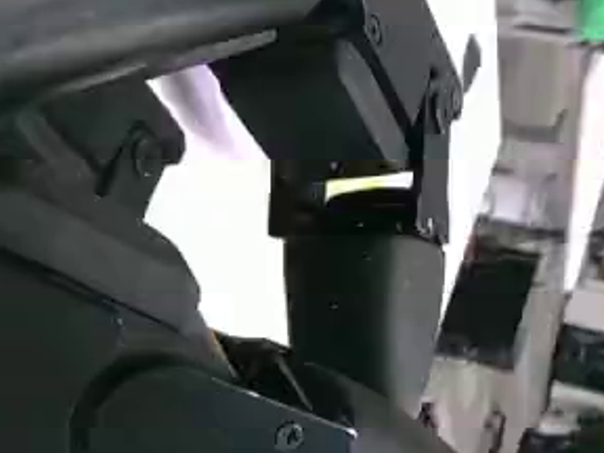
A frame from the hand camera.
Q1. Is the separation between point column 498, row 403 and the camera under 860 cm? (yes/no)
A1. yes

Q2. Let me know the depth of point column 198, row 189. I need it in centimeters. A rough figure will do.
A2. 34 cm

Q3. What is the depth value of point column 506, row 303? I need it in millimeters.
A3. 2497 mm

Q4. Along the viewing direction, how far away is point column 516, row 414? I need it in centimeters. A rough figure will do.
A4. 471 cm

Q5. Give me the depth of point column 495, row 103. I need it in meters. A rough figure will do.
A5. 0.84 m

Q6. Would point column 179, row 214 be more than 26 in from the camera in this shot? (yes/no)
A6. no

